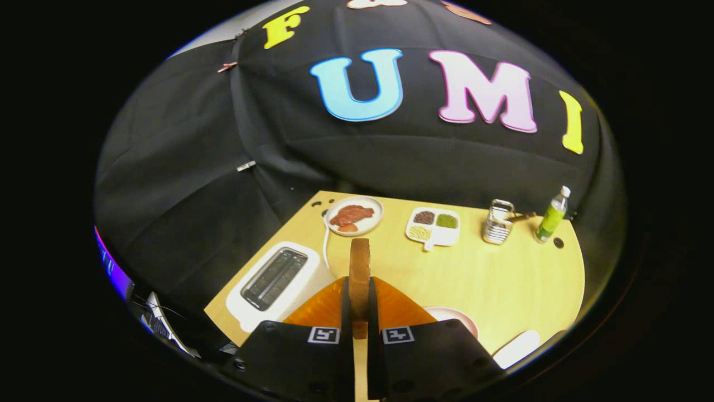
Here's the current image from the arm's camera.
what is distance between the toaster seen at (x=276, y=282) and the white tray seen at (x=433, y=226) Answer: 44.8 cm
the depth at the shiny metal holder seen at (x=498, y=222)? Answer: The depth is 39.2 cm.
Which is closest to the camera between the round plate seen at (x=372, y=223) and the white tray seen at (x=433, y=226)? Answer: Closer: the white tray
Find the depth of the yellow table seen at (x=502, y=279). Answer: The depth is 32.0 cm.
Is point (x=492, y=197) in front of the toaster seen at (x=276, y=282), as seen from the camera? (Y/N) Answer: N.
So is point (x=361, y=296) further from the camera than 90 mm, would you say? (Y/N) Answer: Y.
